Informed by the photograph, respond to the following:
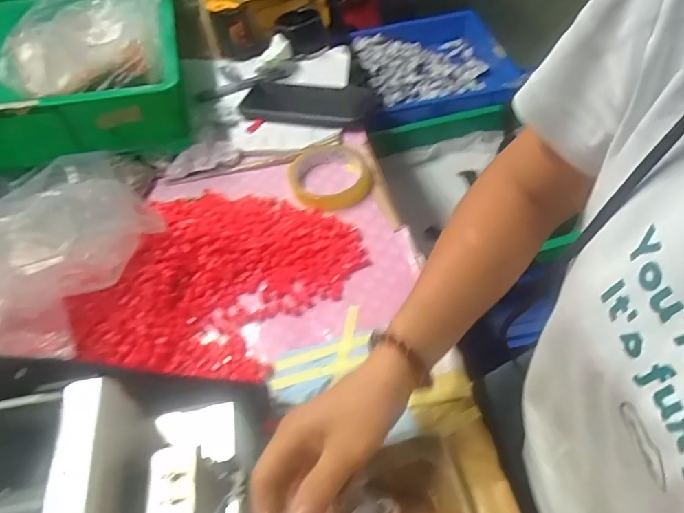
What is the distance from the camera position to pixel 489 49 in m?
1.463

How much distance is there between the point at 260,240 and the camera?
0.523 m

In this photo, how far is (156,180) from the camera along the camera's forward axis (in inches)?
25.19

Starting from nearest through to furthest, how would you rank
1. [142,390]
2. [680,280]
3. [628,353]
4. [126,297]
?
[680,280], [628,353], [142,390], [126,297]

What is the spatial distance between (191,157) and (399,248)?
29.4 centimetres

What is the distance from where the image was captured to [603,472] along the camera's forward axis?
11.50 inches

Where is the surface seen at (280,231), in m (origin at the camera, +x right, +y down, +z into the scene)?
(-0.062, -0.025, 0.529)

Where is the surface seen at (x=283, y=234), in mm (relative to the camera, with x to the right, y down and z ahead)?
(-59, -22, 525)

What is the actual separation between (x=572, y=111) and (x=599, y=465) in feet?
0.702

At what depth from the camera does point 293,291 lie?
1.640ft

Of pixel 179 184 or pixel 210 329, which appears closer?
pixel 210 329

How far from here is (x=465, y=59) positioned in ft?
4.741

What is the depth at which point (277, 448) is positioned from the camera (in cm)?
30.6

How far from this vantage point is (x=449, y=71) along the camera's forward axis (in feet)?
4.506

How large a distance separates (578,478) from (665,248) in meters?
0.197

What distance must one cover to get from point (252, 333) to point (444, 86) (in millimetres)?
1031

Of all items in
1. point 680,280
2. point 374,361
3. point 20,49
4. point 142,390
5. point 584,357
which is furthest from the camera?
point 20,49

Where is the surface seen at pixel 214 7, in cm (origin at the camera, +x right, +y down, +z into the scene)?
(-18.3, -36.0, 76.6)

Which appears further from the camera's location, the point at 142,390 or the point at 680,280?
the point at 142,390

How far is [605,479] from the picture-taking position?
0.291m

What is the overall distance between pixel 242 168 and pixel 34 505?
43.1 centimetres

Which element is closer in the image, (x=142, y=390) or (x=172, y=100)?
(x=142, y=390)

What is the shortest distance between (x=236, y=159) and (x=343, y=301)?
0.837 ft
